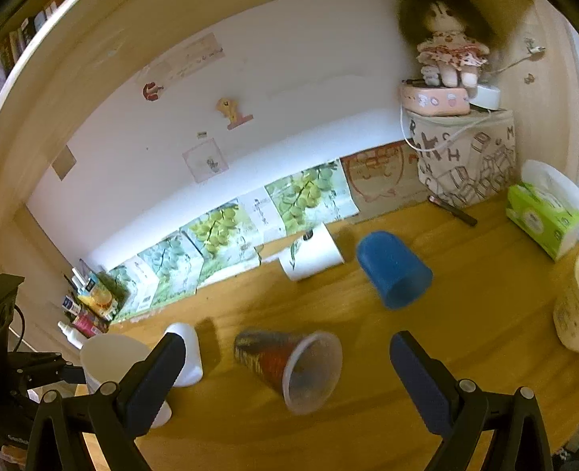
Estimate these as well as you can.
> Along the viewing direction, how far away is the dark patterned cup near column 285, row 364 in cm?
20.0
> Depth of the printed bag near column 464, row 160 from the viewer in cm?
31.4
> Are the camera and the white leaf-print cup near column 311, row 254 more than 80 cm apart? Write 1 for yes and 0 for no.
0
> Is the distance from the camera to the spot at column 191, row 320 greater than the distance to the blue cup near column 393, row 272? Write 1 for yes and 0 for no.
1
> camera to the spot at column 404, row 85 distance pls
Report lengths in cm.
34.9
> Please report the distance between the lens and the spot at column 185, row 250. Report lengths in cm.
54.4
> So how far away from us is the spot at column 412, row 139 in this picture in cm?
43.3
